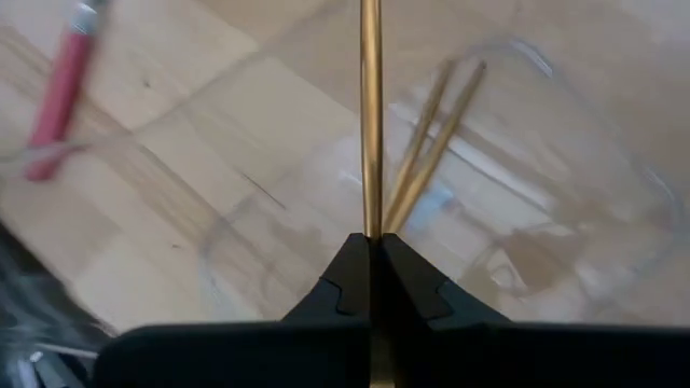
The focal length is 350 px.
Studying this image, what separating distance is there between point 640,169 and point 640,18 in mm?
89

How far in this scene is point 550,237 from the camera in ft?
0.593

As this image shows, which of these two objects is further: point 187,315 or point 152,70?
point 152,70

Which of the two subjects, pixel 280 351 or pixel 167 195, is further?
pixel 167 195

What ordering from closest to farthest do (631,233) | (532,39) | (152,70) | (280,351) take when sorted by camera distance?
1. (280,351)
2. (631,233)
3. (532,39)
4. (152,70)

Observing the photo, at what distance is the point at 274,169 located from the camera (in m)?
0.207

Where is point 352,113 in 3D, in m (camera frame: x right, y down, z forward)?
(0.005, -0.047, 0.208)

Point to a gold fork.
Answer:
(371, 119)

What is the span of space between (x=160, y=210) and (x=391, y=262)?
0.177 metres

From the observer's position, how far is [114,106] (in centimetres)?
22.9

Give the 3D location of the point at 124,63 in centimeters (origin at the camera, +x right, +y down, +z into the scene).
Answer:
(-14.7, -8.8, 23.4)

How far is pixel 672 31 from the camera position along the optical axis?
19.4 centimetres

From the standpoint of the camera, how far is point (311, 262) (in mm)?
192

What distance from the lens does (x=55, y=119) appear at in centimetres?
22.1

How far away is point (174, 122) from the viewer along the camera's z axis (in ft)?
0.726

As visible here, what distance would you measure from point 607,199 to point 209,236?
21.7 cm

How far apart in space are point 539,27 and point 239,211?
0.675 ft

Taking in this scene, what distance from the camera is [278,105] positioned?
0.704 feet
